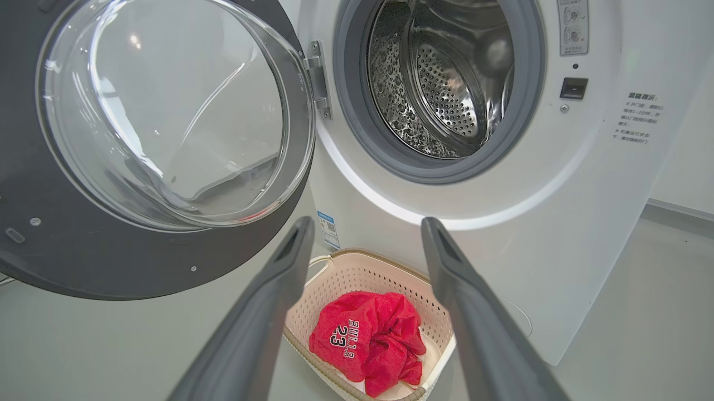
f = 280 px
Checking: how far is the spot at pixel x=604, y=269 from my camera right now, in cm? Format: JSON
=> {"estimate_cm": 31.6}
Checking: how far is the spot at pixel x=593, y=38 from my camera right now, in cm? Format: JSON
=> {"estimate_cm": 23.8}
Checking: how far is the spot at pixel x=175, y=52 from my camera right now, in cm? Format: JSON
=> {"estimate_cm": 27.4}
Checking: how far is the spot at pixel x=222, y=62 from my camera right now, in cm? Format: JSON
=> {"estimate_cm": 30.9}
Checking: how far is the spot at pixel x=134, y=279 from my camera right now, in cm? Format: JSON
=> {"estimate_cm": 29.9}
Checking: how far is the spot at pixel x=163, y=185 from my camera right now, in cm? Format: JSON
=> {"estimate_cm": 28.5}
